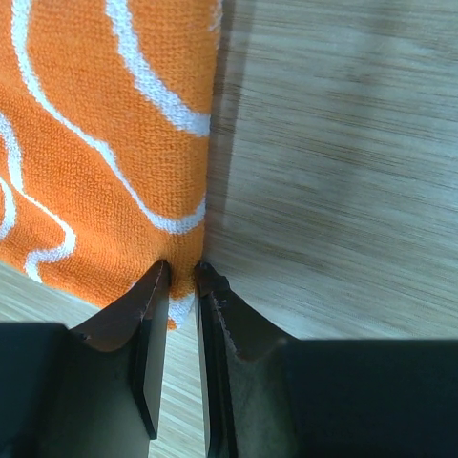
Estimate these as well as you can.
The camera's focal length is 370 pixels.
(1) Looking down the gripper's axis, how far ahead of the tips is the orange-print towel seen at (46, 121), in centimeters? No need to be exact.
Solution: 4
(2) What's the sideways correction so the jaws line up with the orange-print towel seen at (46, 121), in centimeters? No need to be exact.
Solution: left 5
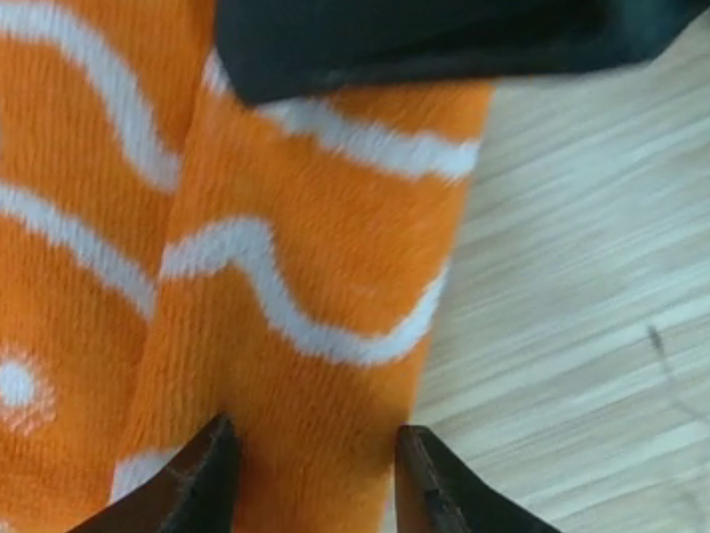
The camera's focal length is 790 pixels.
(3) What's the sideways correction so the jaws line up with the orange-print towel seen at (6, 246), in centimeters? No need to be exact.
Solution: left 6
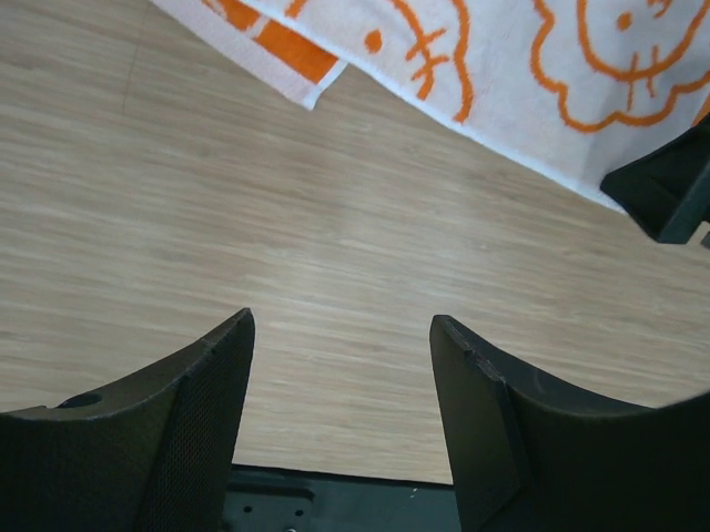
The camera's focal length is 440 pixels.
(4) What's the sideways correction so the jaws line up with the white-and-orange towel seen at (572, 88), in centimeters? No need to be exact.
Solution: right 15
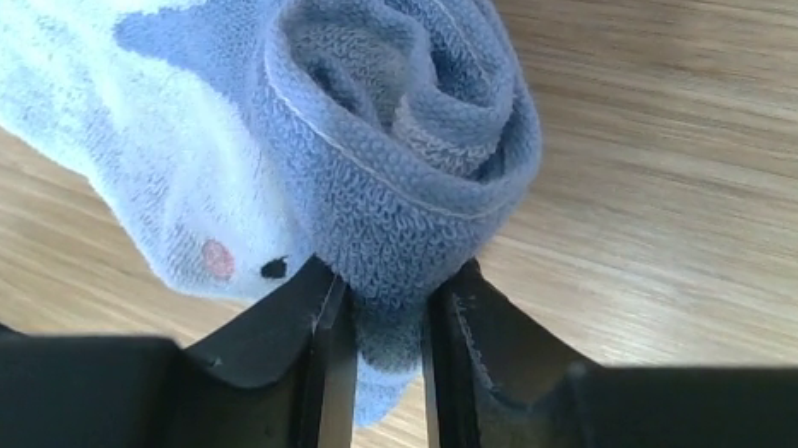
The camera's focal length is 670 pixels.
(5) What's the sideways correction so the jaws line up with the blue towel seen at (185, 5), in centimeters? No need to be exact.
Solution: left 5
